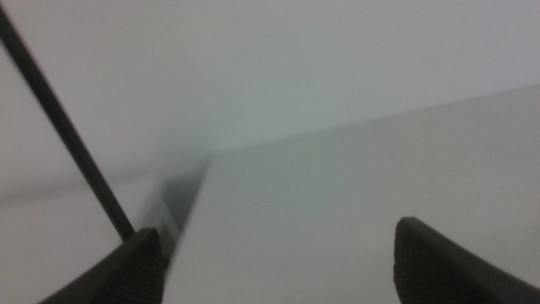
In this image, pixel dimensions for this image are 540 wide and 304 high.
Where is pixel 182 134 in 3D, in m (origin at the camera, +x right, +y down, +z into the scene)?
(-0.152, -0.031, 0.669)

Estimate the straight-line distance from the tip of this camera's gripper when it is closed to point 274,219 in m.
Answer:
0.387

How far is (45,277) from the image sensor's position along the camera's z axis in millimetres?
524

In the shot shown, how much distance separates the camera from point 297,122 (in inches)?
25.52

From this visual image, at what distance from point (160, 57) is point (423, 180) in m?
0.424

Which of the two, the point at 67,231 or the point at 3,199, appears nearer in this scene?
the point at 67,231

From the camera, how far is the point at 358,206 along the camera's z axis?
1.569ft

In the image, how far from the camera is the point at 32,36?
58.9cm

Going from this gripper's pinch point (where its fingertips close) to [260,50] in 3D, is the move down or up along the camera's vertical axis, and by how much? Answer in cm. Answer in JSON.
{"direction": "up", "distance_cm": 18.8}

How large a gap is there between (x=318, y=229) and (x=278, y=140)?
23.8cm

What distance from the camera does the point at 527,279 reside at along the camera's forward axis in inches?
12.89

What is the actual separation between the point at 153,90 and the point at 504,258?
0.530 metres

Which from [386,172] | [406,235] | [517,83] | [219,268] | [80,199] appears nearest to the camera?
[406,235]

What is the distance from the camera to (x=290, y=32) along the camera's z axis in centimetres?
57.3

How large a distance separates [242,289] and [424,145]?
0.328 meters

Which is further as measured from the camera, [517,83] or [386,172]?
[517,83]

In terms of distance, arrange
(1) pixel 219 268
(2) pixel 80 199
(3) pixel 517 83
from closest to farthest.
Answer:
(1) pixel 219 268 < (3) pixel 517 83 < (2) pixel 80 199

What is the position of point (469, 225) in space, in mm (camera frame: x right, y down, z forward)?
(208, 76, 400)

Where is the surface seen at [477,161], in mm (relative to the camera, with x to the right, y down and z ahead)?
(264, 12, 488)

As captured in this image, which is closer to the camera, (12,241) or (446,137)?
(446,137)

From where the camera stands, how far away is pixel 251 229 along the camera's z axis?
0.499 metres

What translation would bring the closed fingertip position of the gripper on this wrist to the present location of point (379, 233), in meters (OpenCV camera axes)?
(0.118, 0.060, 0.309)

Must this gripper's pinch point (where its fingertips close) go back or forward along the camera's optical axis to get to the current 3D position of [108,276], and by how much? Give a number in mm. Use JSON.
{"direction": "back", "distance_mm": 34}

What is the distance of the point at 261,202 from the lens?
544 millimetres

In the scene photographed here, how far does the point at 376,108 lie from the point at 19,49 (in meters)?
0.492

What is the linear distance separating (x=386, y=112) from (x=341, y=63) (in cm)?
11.6

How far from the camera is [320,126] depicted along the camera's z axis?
2.130 feet
